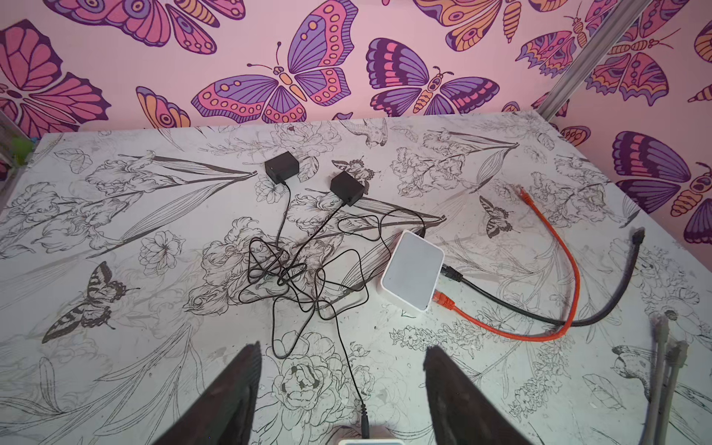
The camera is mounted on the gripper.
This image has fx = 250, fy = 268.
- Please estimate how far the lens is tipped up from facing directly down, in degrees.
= 36
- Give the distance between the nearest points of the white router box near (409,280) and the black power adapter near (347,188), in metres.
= 0.09
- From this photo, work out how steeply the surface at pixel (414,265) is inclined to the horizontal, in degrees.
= 1
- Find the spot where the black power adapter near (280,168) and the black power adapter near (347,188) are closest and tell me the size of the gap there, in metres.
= 0.06
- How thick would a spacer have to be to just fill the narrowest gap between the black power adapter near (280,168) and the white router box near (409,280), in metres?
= 0.20
